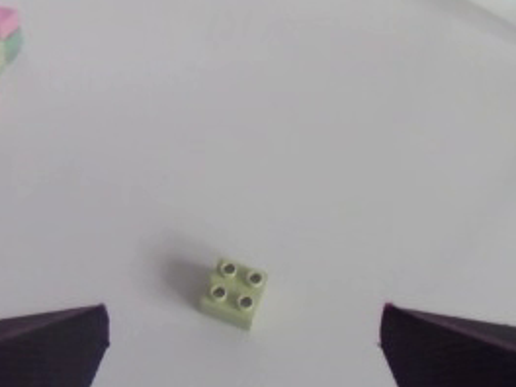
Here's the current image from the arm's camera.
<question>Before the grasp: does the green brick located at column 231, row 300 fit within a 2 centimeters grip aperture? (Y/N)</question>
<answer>N</answer>
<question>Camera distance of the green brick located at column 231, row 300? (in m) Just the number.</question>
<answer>0.248</answer>
